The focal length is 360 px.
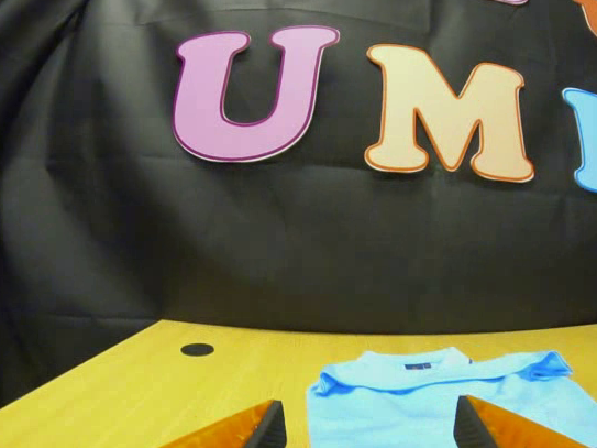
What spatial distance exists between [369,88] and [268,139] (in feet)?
0.687

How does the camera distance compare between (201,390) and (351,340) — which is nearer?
(201,390)

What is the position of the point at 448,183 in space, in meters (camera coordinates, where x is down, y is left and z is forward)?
(-0.086, -0.259, 0.576)

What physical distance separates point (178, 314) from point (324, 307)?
287 mm

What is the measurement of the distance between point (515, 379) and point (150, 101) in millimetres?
821

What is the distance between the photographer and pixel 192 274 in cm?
63.1

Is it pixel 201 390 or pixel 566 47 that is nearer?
pixel 201 390

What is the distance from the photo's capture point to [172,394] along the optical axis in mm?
358

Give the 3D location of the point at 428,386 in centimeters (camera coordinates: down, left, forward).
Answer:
(22.1, -14.8, 35.6)

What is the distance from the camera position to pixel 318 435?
0.275 metres

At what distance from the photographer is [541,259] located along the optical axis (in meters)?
0.552

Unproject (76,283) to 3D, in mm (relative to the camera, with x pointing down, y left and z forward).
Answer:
(126, 496, 652)

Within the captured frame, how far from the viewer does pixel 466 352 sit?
1.564 feet

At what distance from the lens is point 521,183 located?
0.558 metres

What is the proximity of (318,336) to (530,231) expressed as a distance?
0.456 metres

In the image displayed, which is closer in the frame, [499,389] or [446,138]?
[499,389]

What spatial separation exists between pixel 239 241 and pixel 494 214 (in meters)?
0.463

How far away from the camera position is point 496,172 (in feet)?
1.849

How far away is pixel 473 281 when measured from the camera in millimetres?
570

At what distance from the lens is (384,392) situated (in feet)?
1.163

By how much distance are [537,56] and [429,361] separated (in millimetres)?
733
